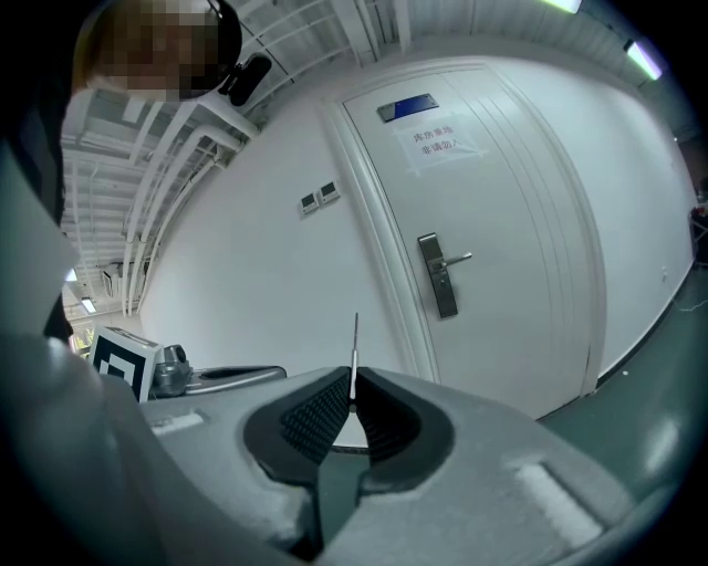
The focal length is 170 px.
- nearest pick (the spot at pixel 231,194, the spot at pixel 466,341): the spot at pixel 466,341
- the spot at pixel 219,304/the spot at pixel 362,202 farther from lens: the spot at pixel 219,304
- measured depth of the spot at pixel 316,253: 28.8 in
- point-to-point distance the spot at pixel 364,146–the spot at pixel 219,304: 51.2 in
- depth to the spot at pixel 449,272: 23.2 in
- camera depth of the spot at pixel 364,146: 24.9 in
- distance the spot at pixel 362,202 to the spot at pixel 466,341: 27.7 in
